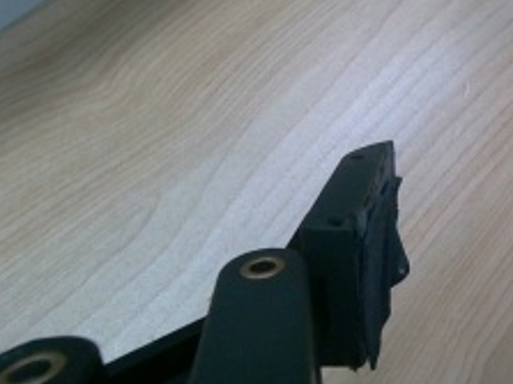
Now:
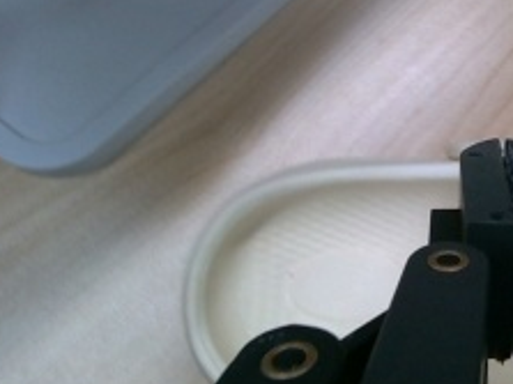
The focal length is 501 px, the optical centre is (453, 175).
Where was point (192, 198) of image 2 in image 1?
[14, 136]
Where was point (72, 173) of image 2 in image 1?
out of view
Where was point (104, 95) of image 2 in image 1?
out of view
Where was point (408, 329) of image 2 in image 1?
on the gripper
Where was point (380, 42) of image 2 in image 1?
out of view
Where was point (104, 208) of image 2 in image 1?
out of view
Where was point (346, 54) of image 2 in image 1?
out of view
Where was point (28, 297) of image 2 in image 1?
out of view
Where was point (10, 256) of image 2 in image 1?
out of view
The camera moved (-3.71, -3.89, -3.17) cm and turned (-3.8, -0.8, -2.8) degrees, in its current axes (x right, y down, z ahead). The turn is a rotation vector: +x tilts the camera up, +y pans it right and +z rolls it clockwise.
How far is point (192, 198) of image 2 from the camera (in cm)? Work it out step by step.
Same point in image 1: (14, 136)
Lens distortion: too large to triangulate
Depth ≈ 19.2 cm
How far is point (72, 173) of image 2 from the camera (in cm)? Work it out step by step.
Same point in image 1: out of view, so can't triangulate
Depth ≈ 18.1 cm
